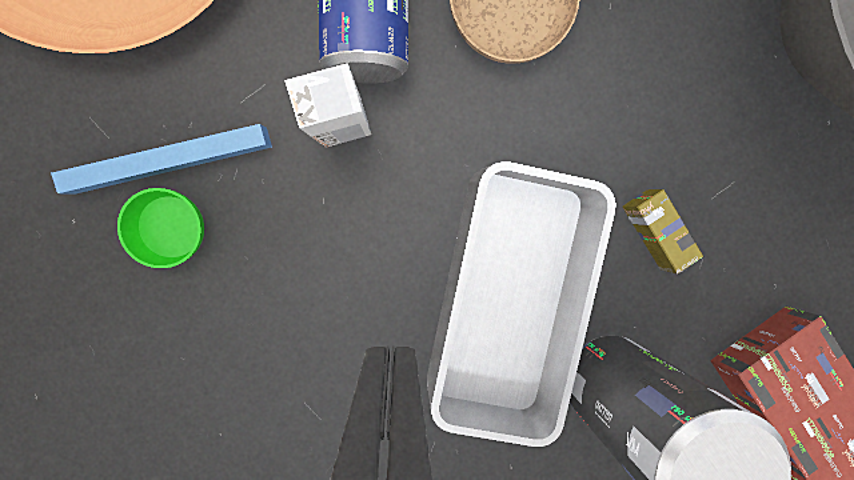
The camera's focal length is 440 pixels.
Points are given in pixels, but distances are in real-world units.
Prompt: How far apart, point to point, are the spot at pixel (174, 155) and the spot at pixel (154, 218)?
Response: ~5 cm

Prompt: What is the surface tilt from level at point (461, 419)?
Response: ~90°

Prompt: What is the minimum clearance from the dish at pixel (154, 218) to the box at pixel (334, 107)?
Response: ~9 cm

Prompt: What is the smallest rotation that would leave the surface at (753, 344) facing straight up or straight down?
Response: ~90°

